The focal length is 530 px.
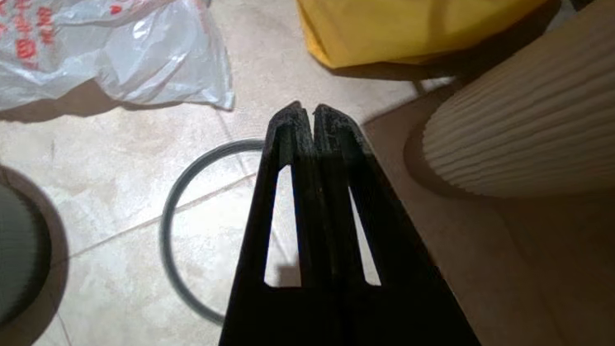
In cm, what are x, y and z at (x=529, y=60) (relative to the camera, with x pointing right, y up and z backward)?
(18.5, 9.5, -45.2)

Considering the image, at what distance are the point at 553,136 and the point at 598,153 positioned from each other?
0.128 feet

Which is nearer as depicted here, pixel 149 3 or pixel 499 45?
pixel 149 3

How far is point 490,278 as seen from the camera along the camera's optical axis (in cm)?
76.7

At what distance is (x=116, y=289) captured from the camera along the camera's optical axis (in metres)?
0.701

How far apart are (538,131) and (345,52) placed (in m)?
0.312

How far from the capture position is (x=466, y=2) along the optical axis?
1.859 ft

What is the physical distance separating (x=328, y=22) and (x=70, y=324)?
521mm

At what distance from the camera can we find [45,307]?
2.252 ft

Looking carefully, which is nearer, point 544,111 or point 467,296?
point 544,111

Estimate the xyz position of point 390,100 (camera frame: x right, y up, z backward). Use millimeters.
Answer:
(119, 106, -776)

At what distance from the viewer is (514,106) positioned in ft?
1.534

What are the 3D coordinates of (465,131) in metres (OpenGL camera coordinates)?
(0.166, 0.044, -0.573)

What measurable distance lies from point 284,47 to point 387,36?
0.172 meters

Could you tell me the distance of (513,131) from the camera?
486 millimetres

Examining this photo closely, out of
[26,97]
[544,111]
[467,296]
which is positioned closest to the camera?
[544,111]

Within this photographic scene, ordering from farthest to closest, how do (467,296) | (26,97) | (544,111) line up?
(467,296) → (26,97) → (544,111)

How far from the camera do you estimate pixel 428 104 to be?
786mm

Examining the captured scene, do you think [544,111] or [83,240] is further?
[83,240]

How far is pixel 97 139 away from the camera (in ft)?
2.351

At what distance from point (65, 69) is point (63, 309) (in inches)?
12.60

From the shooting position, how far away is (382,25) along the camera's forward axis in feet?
2.096

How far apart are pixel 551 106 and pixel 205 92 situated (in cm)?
43.7
